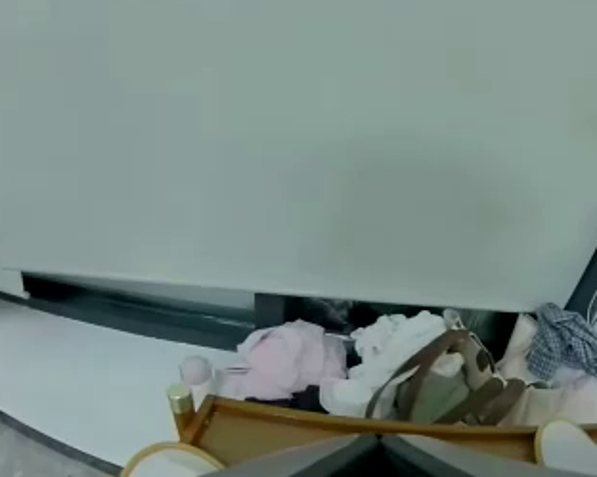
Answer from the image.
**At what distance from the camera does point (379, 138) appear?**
55.7 cm

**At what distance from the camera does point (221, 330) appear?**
84.1 cm

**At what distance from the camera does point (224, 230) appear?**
64.5 cm

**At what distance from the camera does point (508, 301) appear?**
62.5 cm

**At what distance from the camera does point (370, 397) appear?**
47.9 cm

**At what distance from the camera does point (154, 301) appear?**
99.0 cm

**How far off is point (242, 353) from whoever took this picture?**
65.6 cm

